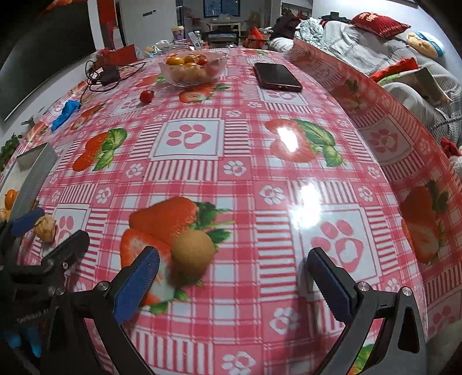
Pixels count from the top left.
[request] Looking from the camera, should the label 'the round yellow-brown fruit at (193, 249) is on the right of the dark phone' be rejected?
[reply] yes
[request] With +z pointing forward from the camera, does the dark phone have the greater z coordinate compared with the round yellow-brown fruit at (193, 249)?
[reply] yes
[request] If the dark phone were moved halfway toward the round yellow-brown fruit at (193, 249), would it then be left of the round yellow-brown fruit at (193, 249) in the camera's view?
[reply] no
[request] In a depth image where larger numbers mean farther from the camera, which would have the smaller value, the dark phone or the round yellow-brown fruit at (193, 249)?
[reply] the round yellow-brown fruit
[request] Scanning this photo from bottom to top, which do you reach first, the round yellow-brown fruit at (193, 249) or the dark phone?
[reply] the round yellow-brown fruit
